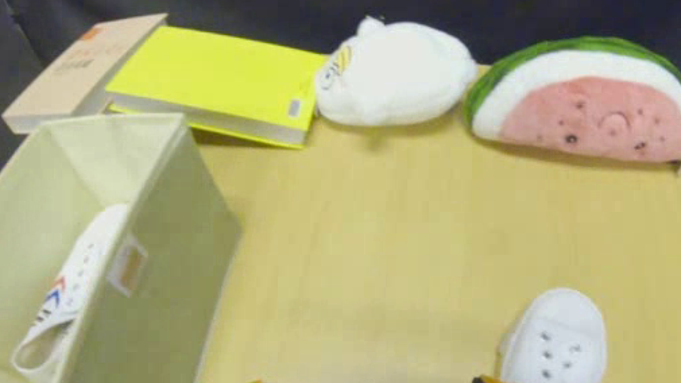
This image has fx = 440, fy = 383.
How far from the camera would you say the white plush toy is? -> 45.0 centimeters
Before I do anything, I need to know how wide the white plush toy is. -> 18.4 centimeters
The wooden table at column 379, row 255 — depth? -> 41.3 centimeters
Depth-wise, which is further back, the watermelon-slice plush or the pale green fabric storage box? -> The watermelon-slice plush
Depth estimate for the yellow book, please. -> 49.6 centimeters
